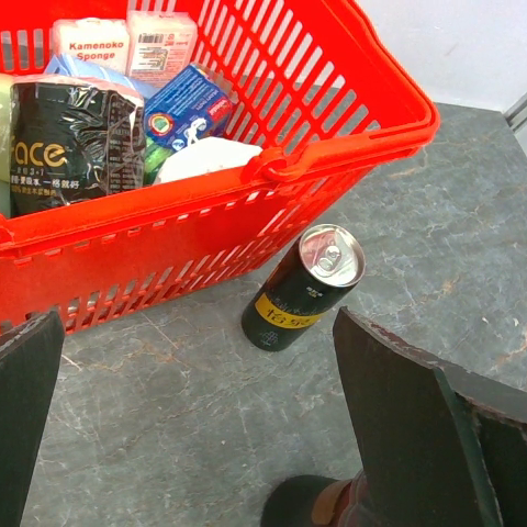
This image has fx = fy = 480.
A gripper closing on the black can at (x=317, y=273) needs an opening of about 0.052 metres.
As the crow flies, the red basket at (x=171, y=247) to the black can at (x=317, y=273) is 0.109 metres.
